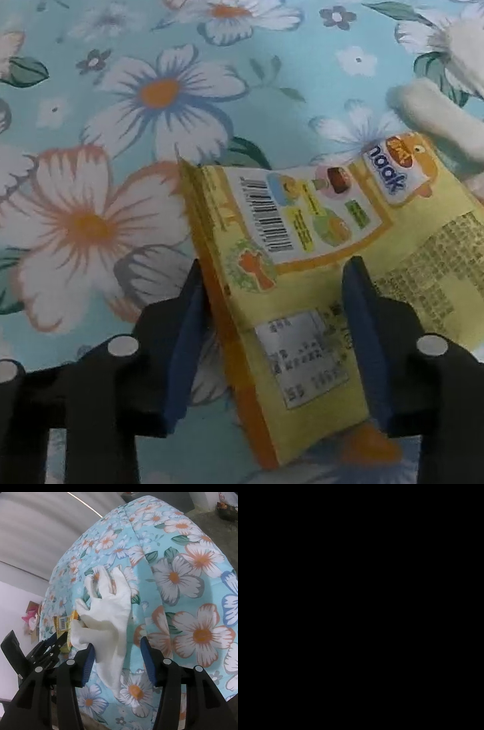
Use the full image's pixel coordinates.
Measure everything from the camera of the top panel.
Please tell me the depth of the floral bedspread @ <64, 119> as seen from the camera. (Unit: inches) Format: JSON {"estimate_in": 6}
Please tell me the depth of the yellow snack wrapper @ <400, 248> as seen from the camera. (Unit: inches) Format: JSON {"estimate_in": 5}
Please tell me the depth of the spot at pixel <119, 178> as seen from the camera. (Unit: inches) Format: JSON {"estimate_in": 5}
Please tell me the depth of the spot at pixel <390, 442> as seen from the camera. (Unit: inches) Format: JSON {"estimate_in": 4}
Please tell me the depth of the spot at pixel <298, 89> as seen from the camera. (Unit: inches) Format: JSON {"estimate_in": 6}
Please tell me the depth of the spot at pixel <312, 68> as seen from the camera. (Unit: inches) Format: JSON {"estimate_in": 6}
